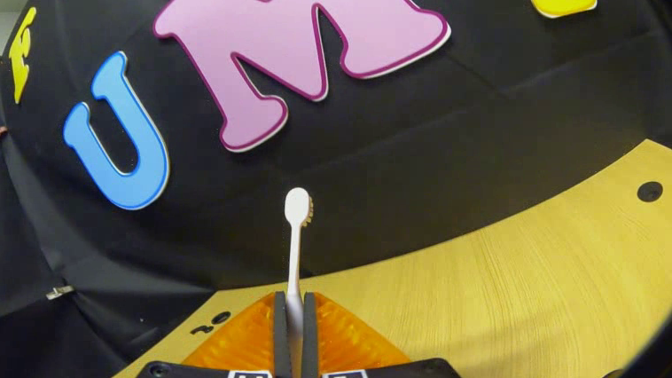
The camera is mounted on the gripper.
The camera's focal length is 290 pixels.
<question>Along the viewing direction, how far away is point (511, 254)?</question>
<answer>339 mm or so.</answer>
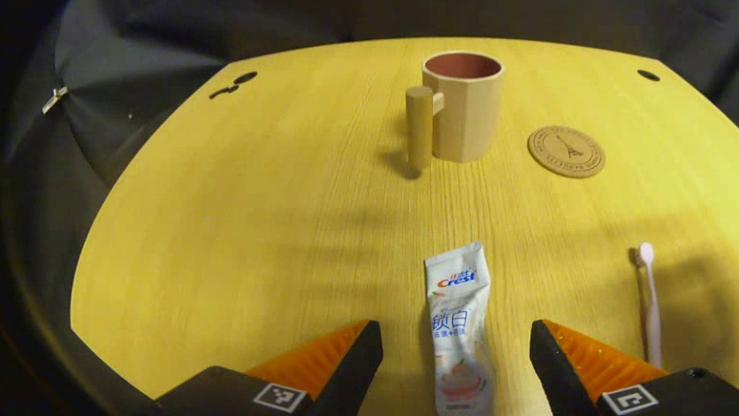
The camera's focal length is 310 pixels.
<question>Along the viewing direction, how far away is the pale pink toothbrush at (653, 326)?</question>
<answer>136 mm or so.</answer>
